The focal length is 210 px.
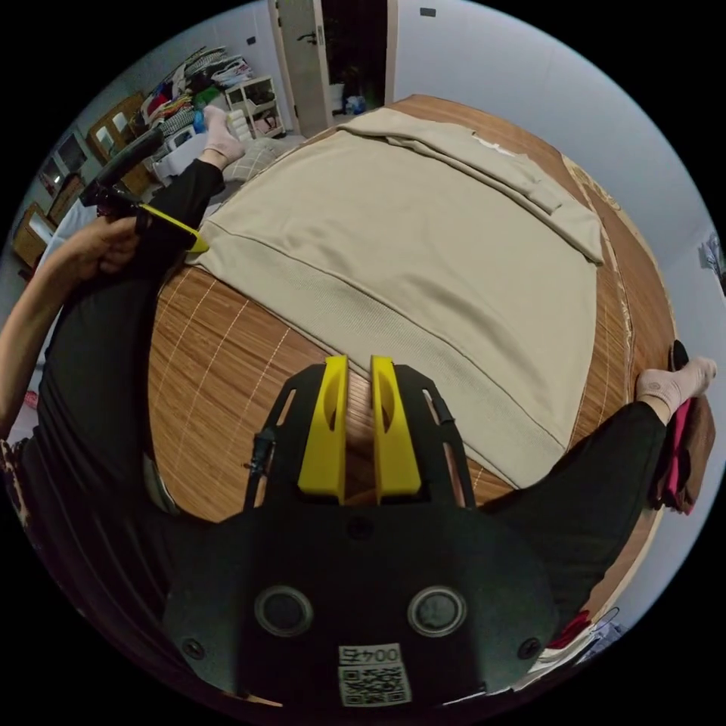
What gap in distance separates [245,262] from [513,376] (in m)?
0.350

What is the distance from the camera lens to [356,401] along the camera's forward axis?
0.649ft

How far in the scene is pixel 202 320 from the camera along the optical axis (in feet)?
0.712

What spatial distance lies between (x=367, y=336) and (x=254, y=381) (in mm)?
128

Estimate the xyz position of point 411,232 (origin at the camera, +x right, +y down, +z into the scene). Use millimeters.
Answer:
(58, -167, 226)

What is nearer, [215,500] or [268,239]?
[215,500]

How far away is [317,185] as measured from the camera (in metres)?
0.254

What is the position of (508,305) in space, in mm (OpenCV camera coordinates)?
(170, -73, 209)

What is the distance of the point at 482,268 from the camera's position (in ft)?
0.702

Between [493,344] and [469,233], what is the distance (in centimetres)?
15.0

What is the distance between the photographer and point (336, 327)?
0.211 meters

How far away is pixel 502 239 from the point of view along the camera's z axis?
0.221 m

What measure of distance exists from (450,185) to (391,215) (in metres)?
0.142

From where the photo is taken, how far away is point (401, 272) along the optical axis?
220 millimetres

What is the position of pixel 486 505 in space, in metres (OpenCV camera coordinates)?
(0.134, 0.151, 0.178)

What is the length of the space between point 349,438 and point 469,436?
120 millimetres

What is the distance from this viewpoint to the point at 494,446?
0.188 meters

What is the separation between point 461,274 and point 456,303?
0.041m

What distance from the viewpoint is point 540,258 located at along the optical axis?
0.216 metres

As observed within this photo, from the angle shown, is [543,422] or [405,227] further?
[405,227]
